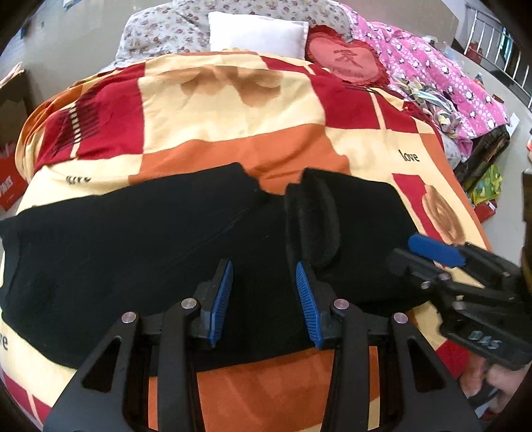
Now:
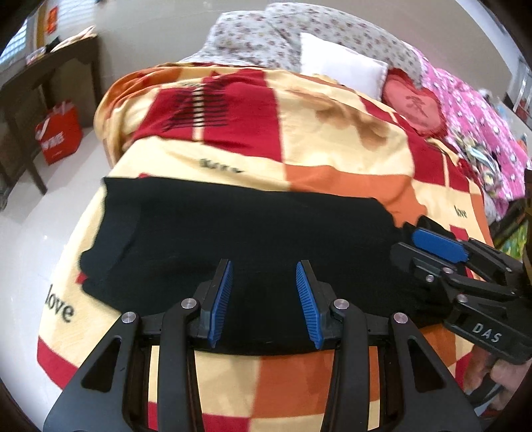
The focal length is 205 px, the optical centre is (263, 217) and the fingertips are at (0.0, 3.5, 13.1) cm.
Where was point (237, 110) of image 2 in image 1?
[105, 114]
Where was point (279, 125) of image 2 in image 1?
[143, 114]
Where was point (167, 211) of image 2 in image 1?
[30, 240]
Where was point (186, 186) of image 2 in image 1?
[46, 210]
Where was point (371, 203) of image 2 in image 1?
[226, 171]
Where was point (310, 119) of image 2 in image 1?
[175, 95]
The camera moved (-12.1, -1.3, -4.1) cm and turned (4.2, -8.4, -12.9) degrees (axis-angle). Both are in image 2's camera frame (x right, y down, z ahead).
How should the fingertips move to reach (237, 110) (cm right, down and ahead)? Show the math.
In image 1: (105, 114)
Lens distortion: too large to triangulate
Depth by eye ≈ 28.9 cm
Right of the camera ≈ -4.1 cm
Down from the camera ≈ -16.8 cm
Offset = (right, down, depth) - fingertips = (-4.1, -16.8, 28.9) - (0.0, 3.5, 13.1) = (-4.1, -20.3, 15.8) cm
Would closing now pinch that exact spot? no
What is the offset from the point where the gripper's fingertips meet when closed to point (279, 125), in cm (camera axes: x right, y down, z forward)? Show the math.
In image 1: (143, 114)
Lens distortion: too large to triangulate
Depth by eye ≈ 29.1 cm
Right of the camera ≈ 2.5 cm
Down from the camera ≈ -14.0 cm
Offset = (right, down, depth) - fingertips = (2.5, -14.0, 29.1) - (0.0, 3.5, 13.1) = (2.5, -17.5, 16.0) cm
Would closing now pinch that exact spot? no
